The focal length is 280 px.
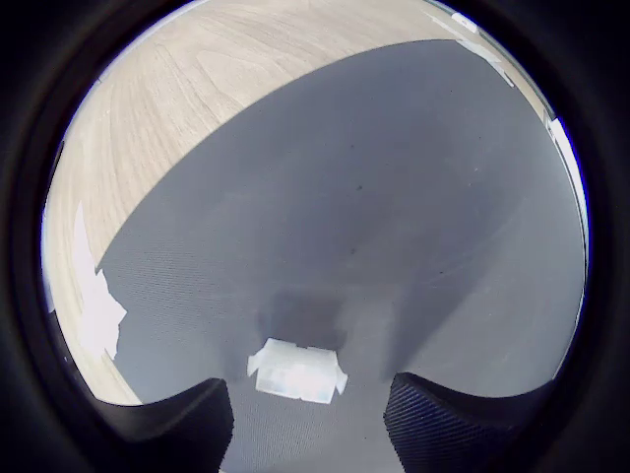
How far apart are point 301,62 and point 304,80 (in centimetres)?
1.5

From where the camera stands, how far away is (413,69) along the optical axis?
108 mm

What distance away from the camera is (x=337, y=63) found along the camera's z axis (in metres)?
0.106

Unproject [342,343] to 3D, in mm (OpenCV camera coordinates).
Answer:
(9, 35, 94)

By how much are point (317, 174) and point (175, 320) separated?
0.079 m

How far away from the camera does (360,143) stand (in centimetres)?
10.1

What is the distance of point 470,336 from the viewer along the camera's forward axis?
0.095 m

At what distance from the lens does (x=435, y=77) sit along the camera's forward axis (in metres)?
0.108

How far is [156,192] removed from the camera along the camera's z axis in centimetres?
9.6

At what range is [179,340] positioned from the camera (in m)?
0.091

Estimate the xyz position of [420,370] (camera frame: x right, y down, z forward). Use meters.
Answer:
(0.042, 0.051, 0.093)

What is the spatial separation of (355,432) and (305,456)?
0.030 m

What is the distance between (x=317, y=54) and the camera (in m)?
0.106

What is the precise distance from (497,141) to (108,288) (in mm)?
219
